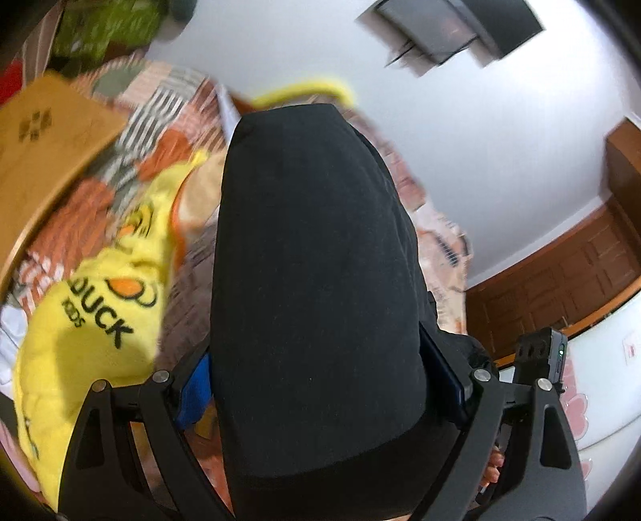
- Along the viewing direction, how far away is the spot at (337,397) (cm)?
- around 7.4 centimetres
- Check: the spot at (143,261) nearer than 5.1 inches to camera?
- nope
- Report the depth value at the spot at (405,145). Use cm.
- around 118.7 centimetres
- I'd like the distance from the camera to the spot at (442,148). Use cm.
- around 116.5 centimetres
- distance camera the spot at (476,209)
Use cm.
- around 148.4 centimetres
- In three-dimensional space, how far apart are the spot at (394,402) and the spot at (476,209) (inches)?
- around 71.8 inches
